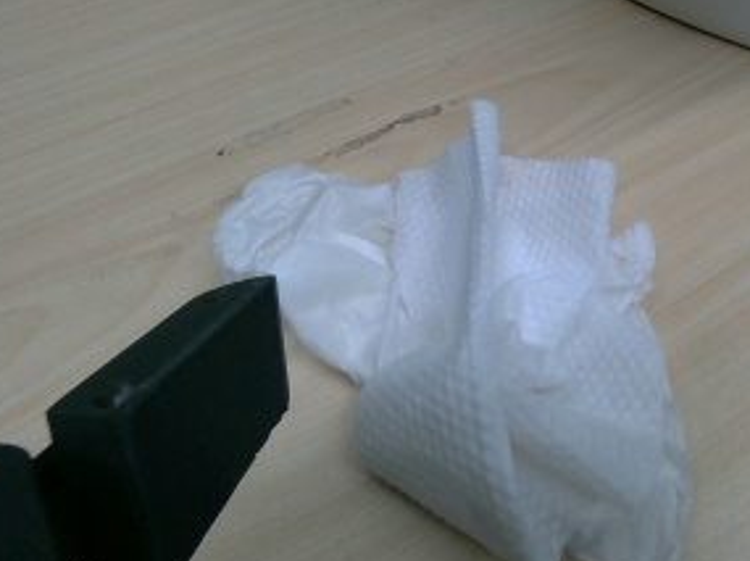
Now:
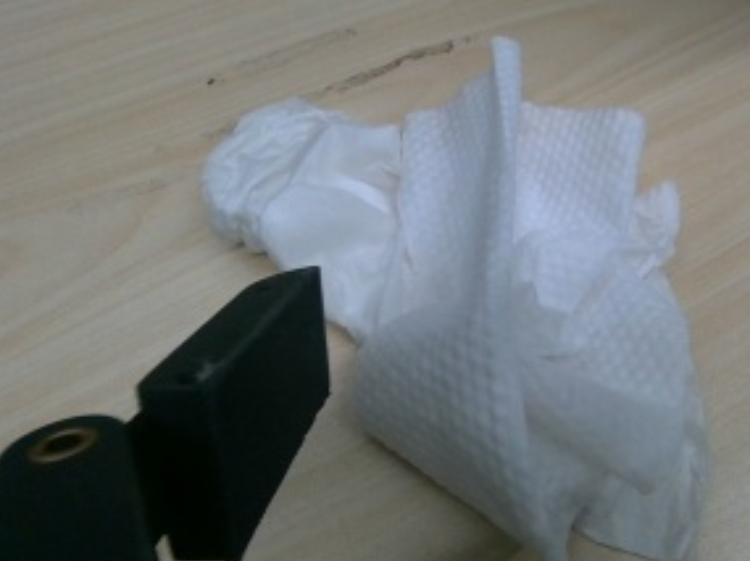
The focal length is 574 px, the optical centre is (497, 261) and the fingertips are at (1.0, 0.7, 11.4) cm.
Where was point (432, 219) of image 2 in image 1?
[425, 268]
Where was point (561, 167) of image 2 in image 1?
[542, 214]
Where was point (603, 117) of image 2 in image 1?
[577, 166]
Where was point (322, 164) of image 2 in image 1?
[322, 223]
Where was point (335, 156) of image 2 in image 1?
[334, 215]
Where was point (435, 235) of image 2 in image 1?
[427, 283]
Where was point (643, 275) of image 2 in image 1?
[622, 310]
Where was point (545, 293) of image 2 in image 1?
[528, 331]
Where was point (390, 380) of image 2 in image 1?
[387, 418]
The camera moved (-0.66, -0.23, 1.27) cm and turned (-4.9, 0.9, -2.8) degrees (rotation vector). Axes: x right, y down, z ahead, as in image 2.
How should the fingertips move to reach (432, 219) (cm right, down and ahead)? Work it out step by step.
In image 1: (425, 268)
Lens distortion: small, but the shift is too small to rely on once the turn is undone
Estimated depth: about 16.7 cm
Right of the camera = (x - centre x) * depth / focal length = (432 - 497) * 16.7 / 574 = -1.9 cm
Down from the camera = (y - centre y) * depth / focal length = (219 - 261) * 16.7 / 574 = -1.2 cm
Offset = (right, down, depth) - fingertips = (-1.9, -1.2, 16.7) - (1.0, 0.7, 11.4) = (-2.9, -1.9, 5.3) cm
Would closing now pinch that exact spot? no
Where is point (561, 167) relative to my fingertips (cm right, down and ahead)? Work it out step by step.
In image 1: (542, 214)
Lens distortion: small
With the camera's turn undone = (542, 214) rotated by (4.9, -0.9, 2.8) degrees = (537, 166)
Disparity in x = 537 - 561 = -24 px
Pixels from centre = 537 - 497 = 40 px
Depth = (focal length * move right - pixels from centre * move ahead) / disparity = (574 * (-0.66) - 40 * 1.27) / (-24) = (-378.84 - 50.8) / (-24) = -429.64 / (-24) = 17.9 cm
Right of the camera = (x - centre x) * depth / focal length = (561 - 497) * 17.9 / 574 = 2.0 cm
Down from the camera = (y - centre y) * depth / focal length = (167 - 261) * 17.9 / 574 = -2.9 cm
Offset = (right, down, depth) - fingertips = (2.0, -2.9, 17.9) - (1.0, 0.7, 11.4) = (1.0, -3.6, 6.5) cm
Would closing now pinch that exact spot? no
